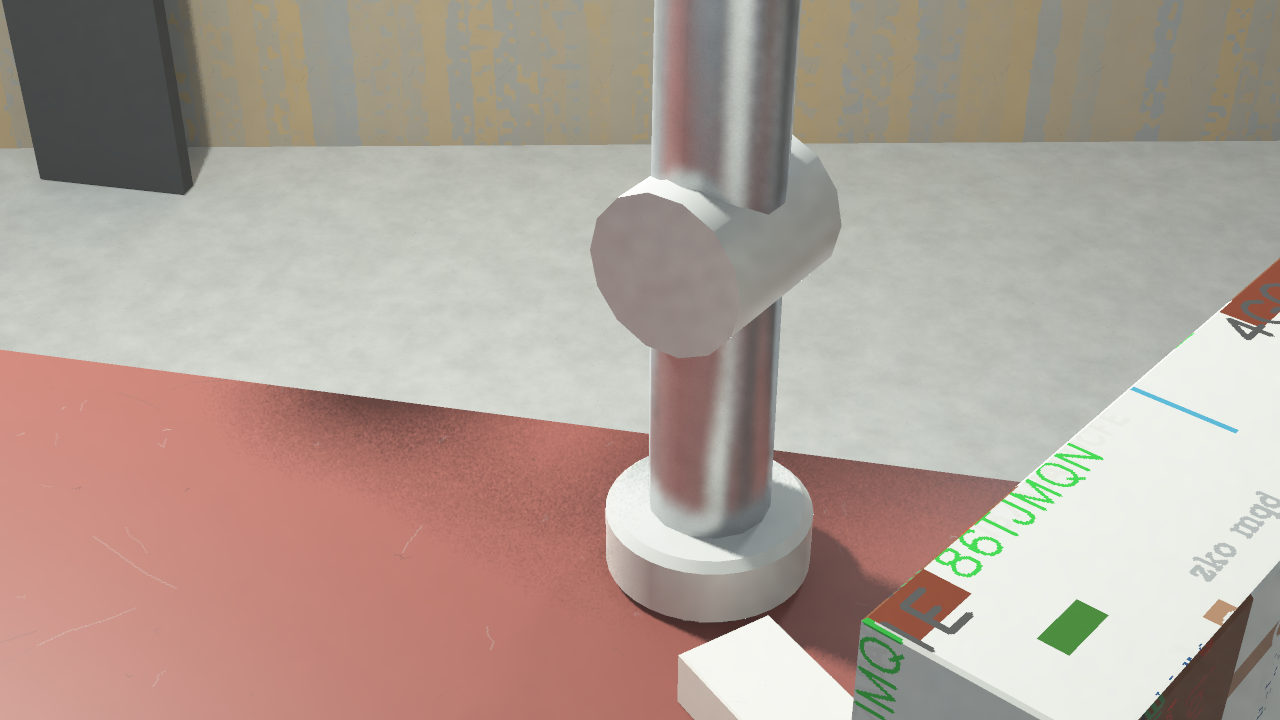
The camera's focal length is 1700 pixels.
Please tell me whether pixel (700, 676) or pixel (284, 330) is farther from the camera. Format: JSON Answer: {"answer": "pixel (284, 330)"}
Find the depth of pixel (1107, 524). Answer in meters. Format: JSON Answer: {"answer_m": 0.328}
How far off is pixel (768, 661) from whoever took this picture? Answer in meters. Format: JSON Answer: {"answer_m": 0.685}
